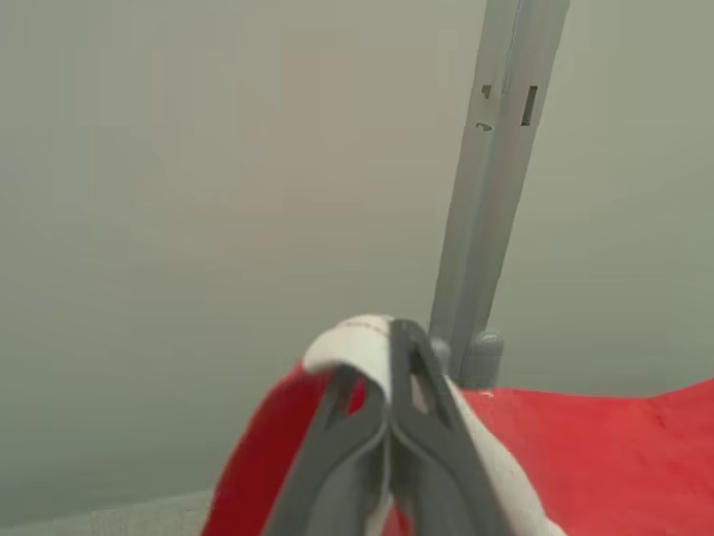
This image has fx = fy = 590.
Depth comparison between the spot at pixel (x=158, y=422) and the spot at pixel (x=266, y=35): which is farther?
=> The spot at pixel (x=158, y=422).
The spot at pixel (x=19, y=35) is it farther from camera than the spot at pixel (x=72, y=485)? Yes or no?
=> no
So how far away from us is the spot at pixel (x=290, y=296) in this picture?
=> Maybe 0.515 meters.
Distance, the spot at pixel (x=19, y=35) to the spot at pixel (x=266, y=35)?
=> My estimate is 0.156 meters.
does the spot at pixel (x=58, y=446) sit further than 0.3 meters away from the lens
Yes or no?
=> yes
